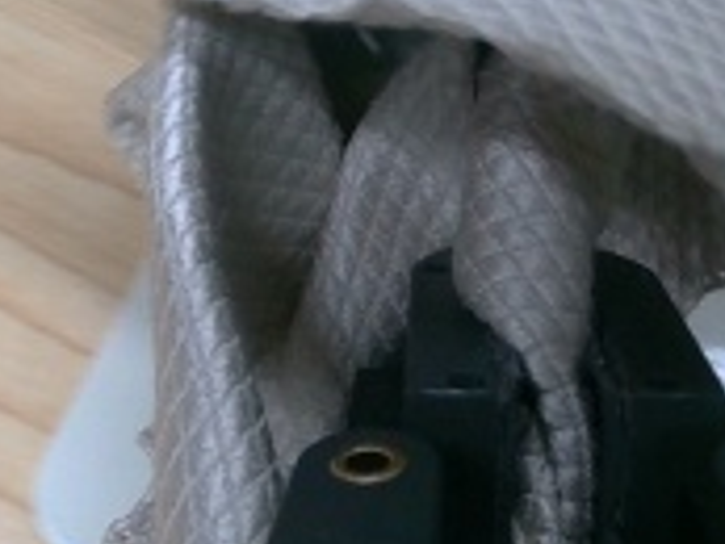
Does point (626,449) lie farther from the camera than point (81,148)? Reply YES or NO.
Answer:
NO
Does point (48,186) lie farther from the camera than point (119,520)? Reply YES or NO.
Answer:
YES
What's the depth of point (18,278) in this frame, in mm? Leave out the unit.
Answer:
126
How far apart, point to point, are point (6,403) and point (106,462), in mm? Leave out the unit.
Answer:
15
What's the depth of point (106,462) in this frame, in mm? Leave out the unit.
Answer:
114
